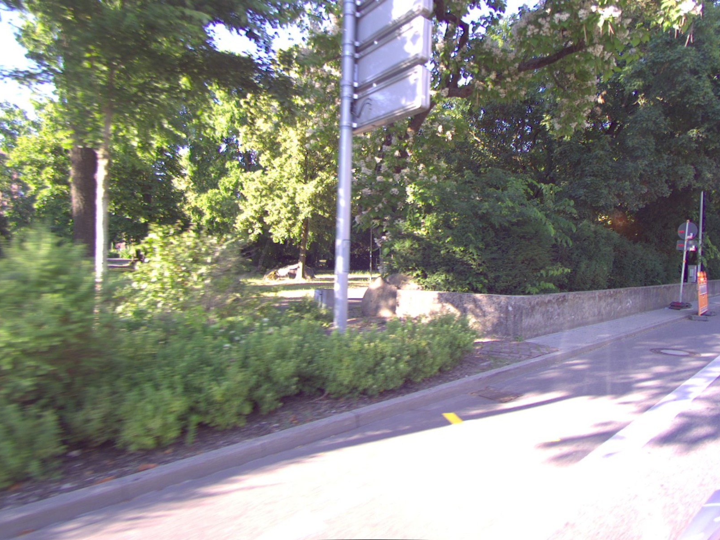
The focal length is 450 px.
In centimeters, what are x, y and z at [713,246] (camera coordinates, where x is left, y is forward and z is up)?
(-1929, 2377, 122)

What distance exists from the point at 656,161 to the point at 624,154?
54.2 inches

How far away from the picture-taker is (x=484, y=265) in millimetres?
9736

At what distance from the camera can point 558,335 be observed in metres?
8.70

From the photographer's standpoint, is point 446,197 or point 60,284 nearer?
point 60,284

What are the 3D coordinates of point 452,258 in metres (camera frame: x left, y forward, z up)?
(-2.04, 9.69, 0.25)

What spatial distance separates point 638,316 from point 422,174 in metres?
6.96

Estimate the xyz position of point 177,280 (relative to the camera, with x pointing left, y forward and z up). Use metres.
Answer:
(2.35, 5.85, -0.12)

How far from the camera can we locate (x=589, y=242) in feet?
46.2

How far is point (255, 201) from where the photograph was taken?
73.9 feet

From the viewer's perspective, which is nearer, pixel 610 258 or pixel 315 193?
pixel 610 258

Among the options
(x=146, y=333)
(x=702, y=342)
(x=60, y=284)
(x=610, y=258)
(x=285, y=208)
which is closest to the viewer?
(x=60, y=284)

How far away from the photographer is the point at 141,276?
6.30m

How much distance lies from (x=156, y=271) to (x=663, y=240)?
71.4 feet

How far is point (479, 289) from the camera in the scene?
10.2 m

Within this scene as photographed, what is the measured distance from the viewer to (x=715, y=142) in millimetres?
14705

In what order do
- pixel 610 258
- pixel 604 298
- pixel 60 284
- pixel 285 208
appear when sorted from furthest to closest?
pixel 285 208 > pixel 610 258 > pixel 604 298 > pixel 60 284

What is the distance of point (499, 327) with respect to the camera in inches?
332

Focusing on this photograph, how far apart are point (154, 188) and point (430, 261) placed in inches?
1068

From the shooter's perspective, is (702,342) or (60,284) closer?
(60,284)

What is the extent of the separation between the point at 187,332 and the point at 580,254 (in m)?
12.6

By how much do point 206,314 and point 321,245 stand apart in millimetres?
31051

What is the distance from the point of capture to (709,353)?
7.52 metres
